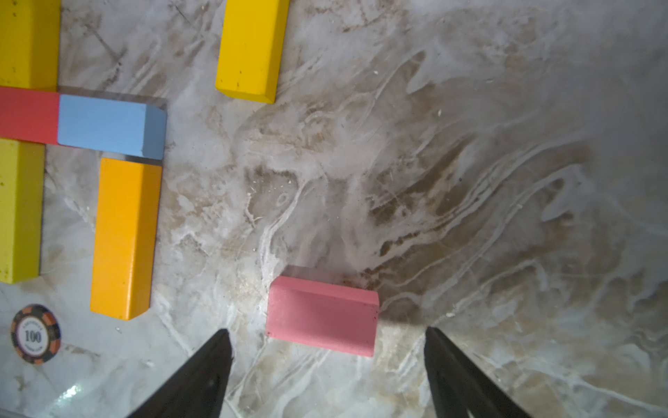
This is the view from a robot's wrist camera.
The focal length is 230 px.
### Tell me the distance between the camera and the pink block seen at (322, 317).
12.3 cm

### Along the viewing direction, how far away is point (351, 226)?
13.5 cm

### point (337, 48) or point (88, 25) nearer to camera
point (337, 48)

### So how far is point (88, 25) from the pink block seen at (322, 317)?
22.8 cm

### distance camera point (350, 133)
13.3 cm

### Give me the range from the camera to point (58, 257).
16.6 cm

### Work out how far point (166, 170) is from the camera's viewpoint.
15.0 cm

### is point (317, 137) closer than 8.1 cm to the camera
Write 1 for yes and 0 for no.
0

